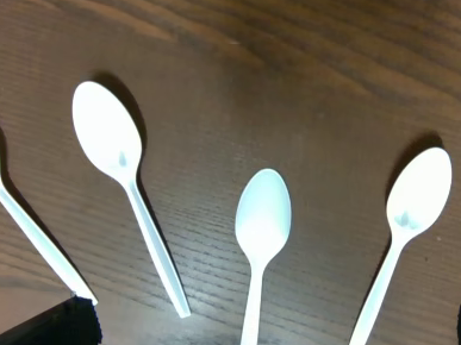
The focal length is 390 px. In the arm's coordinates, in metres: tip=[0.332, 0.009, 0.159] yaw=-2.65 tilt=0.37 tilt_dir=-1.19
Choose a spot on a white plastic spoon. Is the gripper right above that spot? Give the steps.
White plastic spoon: pixel (263, 211)
Spot straight below the gripper: (260, 212)
Gap right in the image ≈ 0.002 m
Gap up in the image ≈ 0.000 m
Image right, in the arm's axes = (cos(yaw), sin(yaw)) = (cos(-2.65), sin(-2.65)) = (-0.882, -0.472)
Image up, in the arm's axes = (-sin(yaw), cos(yaw)) = (0.472, -0.882)
Move = gap right × image right + gap up × image up = 0.002 × (-0.882, -0.472) + 0.000 × (0.472, -0.882) = (-0.002, -0.001) m
Target = tip + move = (0.332, 0.009) + (-0.002, -0.001) = (0.330, 0.008) m
Distance to move = √((-0.002)² + (-0.001)²) = 0.002 m
Lined up (within 0.02 m)? 0.002 < 0.02, so yes
